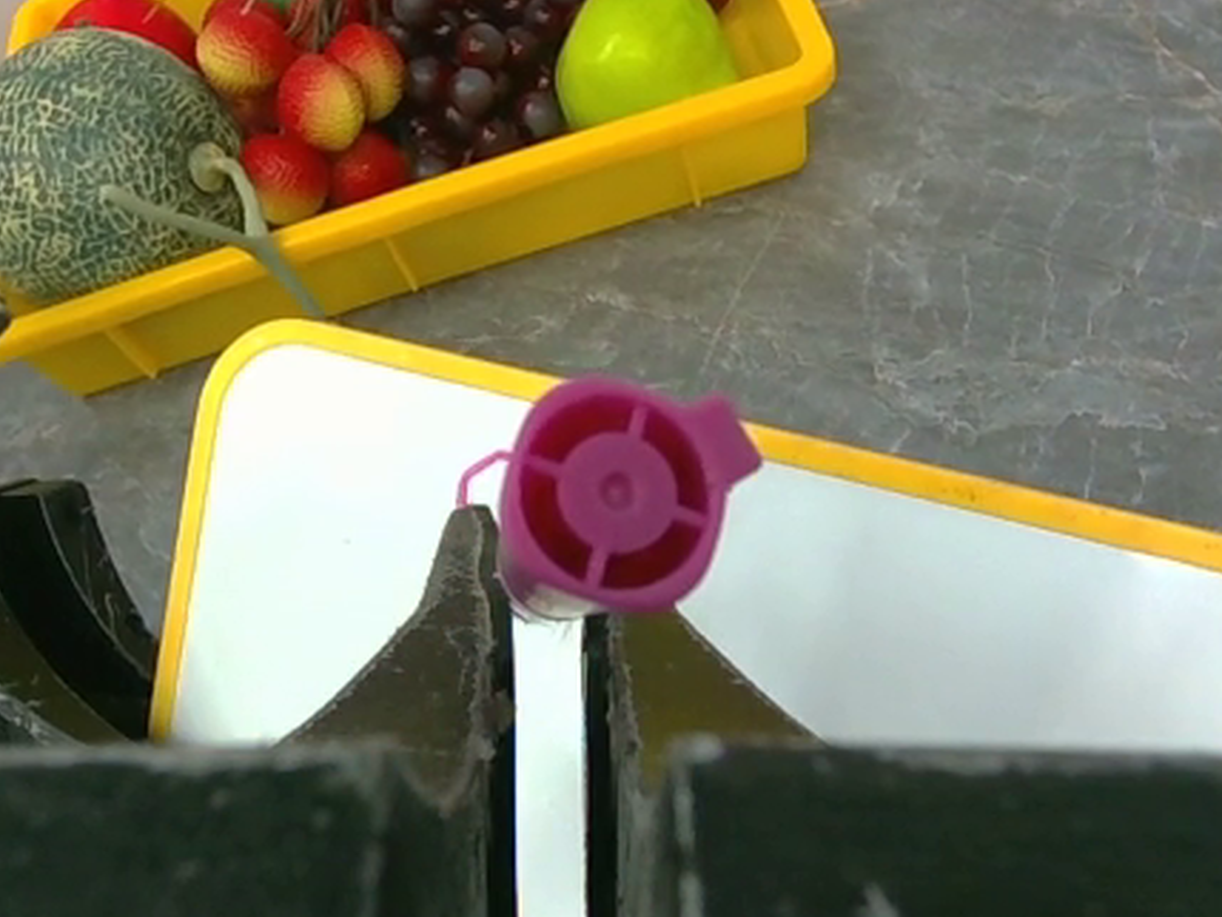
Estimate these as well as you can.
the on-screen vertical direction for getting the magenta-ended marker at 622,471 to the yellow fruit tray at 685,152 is up
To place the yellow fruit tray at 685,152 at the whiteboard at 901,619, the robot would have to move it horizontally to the right in the image.
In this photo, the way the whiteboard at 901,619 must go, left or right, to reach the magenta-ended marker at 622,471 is left.
